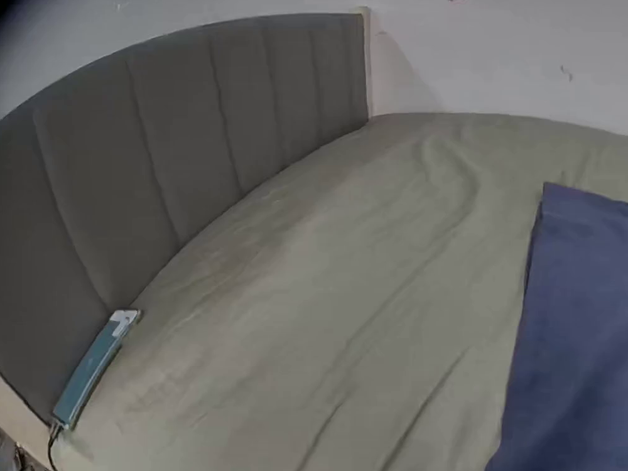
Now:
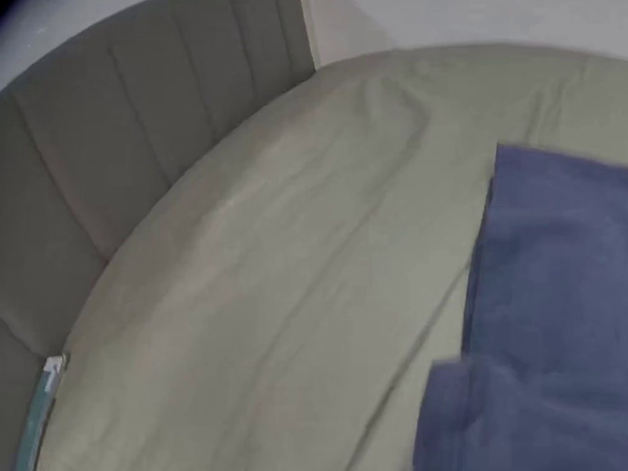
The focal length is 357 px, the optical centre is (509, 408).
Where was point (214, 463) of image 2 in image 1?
[311, 396]
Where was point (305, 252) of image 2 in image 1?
[389, 268]
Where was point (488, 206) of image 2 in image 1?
[525, 254]
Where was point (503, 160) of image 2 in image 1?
[535, 222]
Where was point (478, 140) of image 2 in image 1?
[517, 204]
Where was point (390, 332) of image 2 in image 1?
[458, 326]
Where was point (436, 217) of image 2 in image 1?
[488, 257]
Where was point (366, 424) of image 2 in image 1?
[440, 378]
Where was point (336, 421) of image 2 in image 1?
[418, 375]
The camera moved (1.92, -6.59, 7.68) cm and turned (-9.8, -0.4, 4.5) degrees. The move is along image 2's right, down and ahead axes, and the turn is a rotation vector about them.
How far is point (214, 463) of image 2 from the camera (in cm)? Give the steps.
Same point in image 1: (311, 396)
Lens distortion: too large to triangulate
Depth ~ 14.9 cm
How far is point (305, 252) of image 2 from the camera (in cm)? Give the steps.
Same point in image 1: (389, 268)
Lens distortion: too large to triangulate
Depth ~ 21.3 cm
